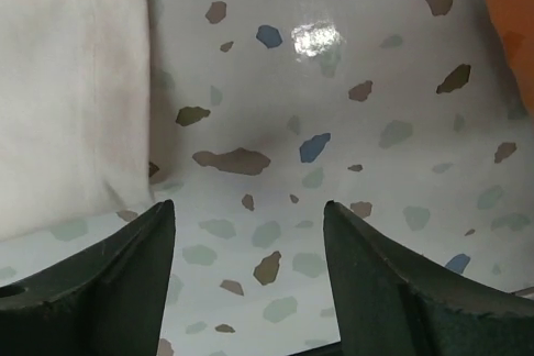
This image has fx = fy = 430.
Q: Determine how far the end effector tips are from the cream cloth at (20, 29). In cm, please. Format: JSON
A: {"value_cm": 10.1}
